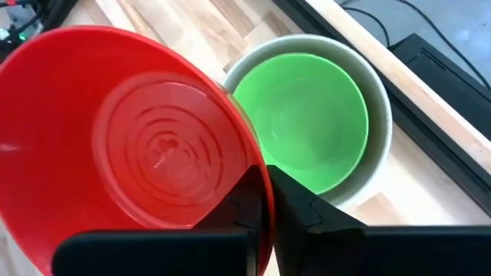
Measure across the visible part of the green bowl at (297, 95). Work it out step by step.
Physical size ≈ 11.5 cm
Edges: (278, 56), (339, 182)
Size in the image = √((339 - 278)² + (182 - 56)²) = 140 px
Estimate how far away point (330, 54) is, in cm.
19.9
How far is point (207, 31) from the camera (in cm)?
32.2
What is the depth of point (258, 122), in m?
0.261
